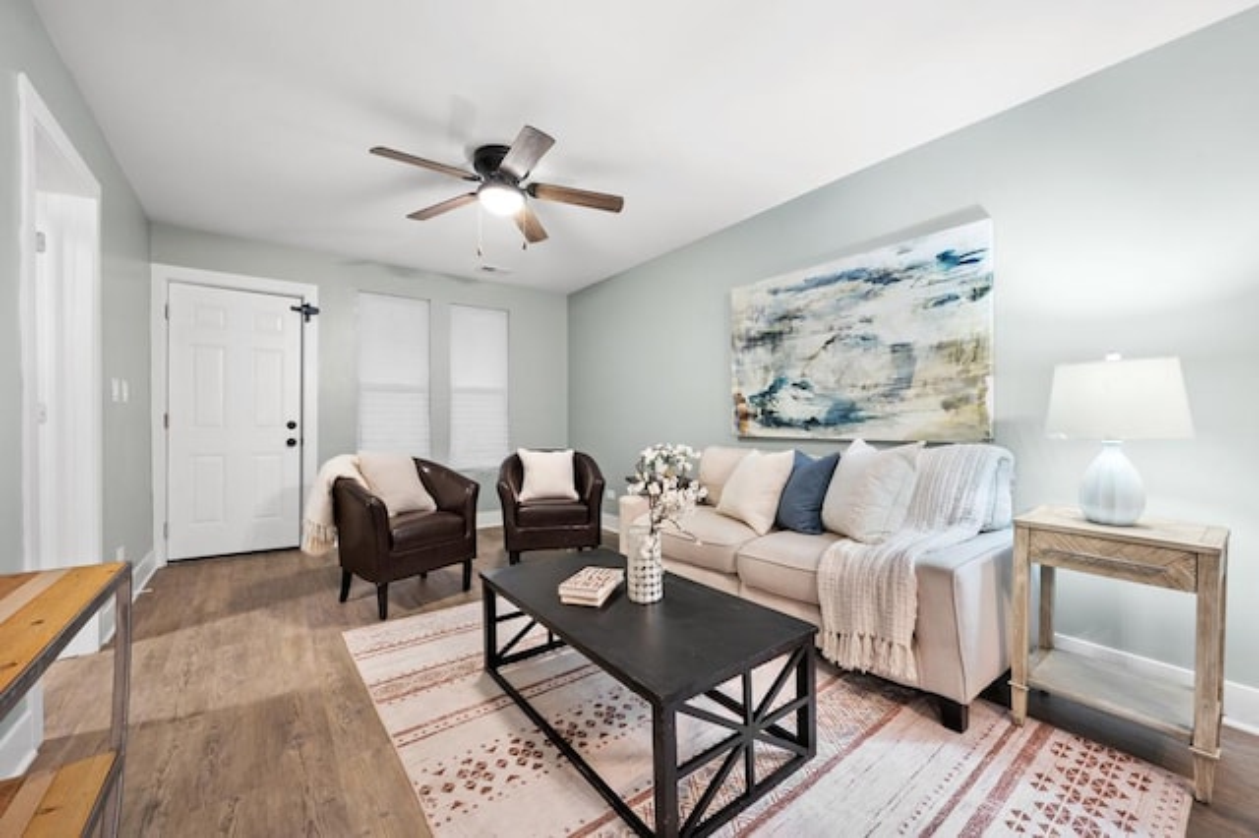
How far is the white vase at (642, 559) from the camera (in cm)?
185.9
